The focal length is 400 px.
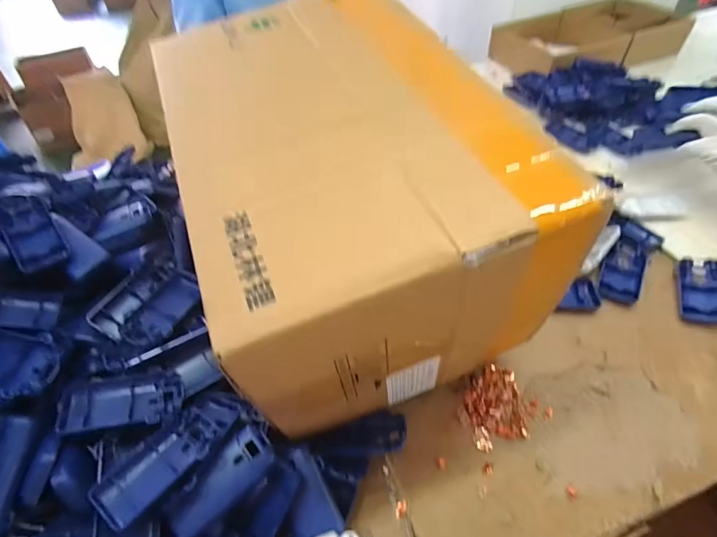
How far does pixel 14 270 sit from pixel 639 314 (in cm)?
68.3

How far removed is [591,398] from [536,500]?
0.414 ft

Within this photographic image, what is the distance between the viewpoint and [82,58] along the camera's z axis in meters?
2.081

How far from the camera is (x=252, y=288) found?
24.4 cm

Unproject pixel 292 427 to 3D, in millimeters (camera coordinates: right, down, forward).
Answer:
(-58, 138, 348)

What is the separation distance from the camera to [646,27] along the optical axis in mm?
927

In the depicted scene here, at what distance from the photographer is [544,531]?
0.360 meters

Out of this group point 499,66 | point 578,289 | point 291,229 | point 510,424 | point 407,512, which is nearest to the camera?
point 291,229

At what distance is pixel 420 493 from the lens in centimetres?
37.8

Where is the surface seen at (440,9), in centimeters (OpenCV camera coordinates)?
(22.3, -71.8, 113.5)

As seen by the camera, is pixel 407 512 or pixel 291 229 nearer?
pixel 291 229

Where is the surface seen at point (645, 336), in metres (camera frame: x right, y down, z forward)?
(0.327, 0.077, 0.484)

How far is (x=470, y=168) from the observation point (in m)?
0.291

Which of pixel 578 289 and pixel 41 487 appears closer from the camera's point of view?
pixel 41 487

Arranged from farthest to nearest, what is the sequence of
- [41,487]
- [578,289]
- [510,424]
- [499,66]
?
[499,66] → [578,289] → [510,424] → [41,487]

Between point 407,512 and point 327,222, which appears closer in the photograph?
point 327,222

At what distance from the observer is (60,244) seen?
404mm

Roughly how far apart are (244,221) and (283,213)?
0.090 feet

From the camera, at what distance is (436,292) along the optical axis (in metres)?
0.267

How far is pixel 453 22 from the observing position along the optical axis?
1124mm

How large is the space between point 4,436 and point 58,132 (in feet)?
7.247

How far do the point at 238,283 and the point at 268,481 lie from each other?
195mm

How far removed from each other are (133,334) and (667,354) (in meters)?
0.569
